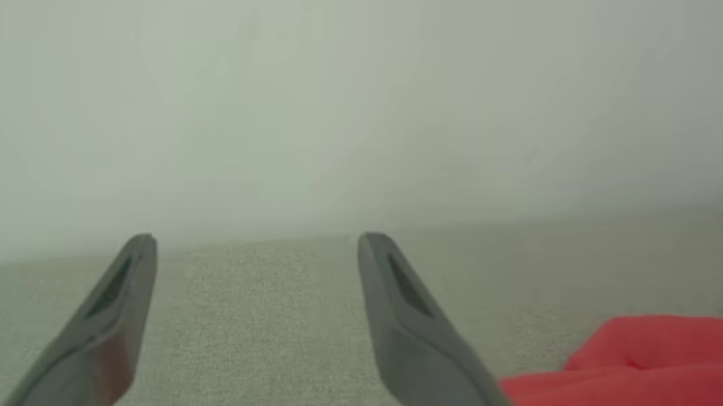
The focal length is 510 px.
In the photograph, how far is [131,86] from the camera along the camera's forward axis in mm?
422

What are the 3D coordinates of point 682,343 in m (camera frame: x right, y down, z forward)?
(0.167, 0.075, 0.294)

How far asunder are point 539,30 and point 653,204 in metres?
0.25

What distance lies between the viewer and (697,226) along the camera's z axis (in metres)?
0.46

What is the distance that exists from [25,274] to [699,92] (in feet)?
2.11

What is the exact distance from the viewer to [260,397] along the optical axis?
0.795 feet

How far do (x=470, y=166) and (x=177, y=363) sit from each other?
14.74 inches

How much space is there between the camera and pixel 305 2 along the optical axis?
43.6 cm

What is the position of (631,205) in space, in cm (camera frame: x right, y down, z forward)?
(28.7, 0.5, 60.9)

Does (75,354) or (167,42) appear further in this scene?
(167,42)

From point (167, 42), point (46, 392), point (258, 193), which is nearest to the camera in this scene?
point (46, 392)

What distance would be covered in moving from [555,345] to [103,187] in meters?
0.40

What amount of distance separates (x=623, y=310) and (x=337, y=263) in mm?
178

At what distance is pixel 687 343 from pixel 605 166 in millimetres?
316

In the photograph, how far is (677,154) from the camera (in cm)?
59.4

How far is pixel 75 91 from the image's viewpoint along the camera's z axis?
40.9 cm

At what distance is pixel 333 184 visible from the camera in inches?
20.28

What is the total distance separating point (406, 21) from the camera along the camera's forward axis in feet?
1.53

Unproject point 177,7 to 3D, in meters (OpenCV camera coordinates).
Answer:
(-0.153, -0.165, 0.408)

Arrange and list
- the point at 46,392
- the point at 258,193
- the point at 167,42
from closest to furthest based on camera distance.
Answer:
1. the point at 46,392
2. the point at 167,42
3. the point at 258,193

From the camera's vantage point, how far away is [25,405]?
59 millimetres

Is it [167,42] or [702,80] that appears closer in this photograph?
[167,42]

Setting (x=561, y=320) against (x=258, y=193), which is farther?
(x=258, y=193)
